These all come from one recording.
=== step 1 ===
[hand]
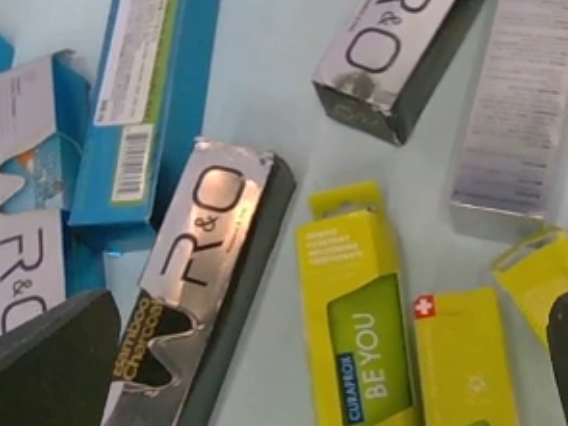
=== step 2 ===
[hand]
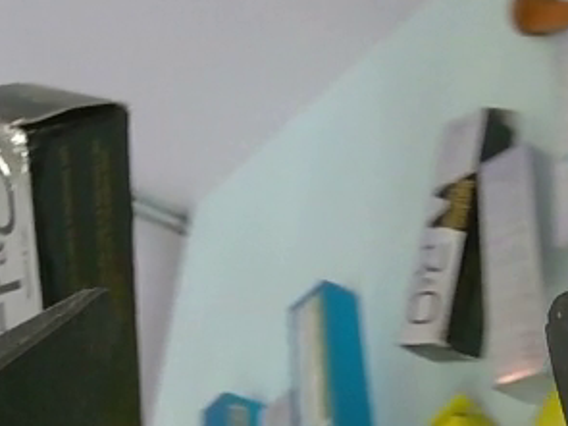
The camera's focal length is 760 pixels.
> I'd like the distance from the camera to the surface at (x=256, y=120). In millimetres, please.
956 mm.
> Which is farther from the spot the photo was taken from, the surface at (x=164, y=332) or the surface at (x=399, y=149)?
The surface at (x=164, y=332).
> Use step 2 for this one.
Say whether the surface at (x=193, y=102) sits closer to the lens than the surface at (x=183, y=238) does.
Yes.
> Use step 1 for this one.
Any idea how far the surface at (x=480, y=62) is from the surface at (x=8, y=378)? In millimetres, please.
337 mm.
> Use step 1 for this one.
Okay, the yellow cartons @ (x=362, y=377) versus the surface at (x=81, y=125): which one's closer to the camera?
The yellow cartons @ (x=362, y=377).
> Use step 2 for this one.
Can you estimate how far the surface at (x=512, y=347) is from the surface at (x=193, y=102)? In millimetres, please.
597 mm.
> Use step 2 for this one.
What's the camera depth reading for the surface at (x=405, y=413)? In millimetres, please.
556 mm.
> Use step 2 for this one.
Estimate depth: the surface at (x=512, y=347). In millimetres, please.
443 mm.
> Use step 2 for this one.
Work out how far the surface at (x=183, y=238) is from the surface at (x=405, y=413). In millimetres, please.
642 mm.
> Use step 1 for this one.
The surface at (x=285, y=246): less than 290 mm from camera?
No.
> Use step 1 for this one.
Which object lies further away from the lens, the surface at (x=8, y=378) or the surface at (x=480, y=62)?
The surface at (x=480, y=62).
